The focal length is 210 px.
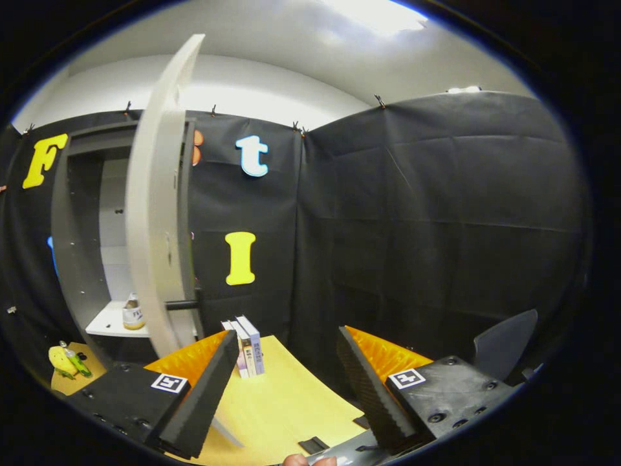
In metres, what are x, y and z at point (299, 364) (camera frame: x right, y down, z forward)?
(-0.028, 0.566, 0.652)

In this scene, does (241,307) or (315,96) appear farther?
(315,96)

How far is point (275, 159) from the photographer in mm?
1120

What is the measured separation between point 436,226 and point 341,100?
150.4 centimetres

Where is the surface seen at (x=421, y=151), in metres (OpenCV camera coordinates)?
(0.444, -0.367, 0.697)

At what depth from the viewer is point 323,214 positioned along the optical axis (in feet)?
3.623

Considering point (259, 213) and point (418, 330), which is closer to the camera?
point (418, 330)

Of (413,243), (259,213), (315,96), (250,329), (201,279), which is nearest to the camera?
(250,329)

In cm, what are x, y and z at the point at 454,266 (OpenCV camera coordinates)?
(52.5, 12.8, 63.0)

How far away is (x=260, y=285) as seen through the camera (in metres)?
1.115

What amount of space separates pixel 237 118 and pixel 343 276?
43.68 inches

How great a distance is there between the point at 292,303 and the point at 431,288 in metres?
0.842

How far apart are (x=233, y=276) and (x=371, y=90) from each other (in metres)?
2.067

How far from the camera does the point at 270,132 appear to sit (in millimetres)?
1087

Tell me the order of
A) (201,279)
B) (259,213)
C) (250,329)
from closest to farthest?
(250,329), (201,279), (259,213)

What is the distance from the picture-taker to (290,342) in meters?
1.264

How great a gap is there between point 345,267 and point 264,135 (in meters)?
0.928

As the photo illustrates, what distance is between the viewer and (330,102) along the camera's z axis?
1.385m

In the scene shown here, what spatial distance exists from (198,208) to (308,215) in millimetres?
592

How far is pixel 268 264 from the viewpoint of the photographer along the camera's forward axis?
1.140m

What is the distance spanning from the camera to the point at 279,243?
3.858 feet

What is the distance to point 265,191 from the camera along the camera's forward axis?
3.591 feet

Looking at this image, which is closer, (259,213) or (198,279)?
(198,279)
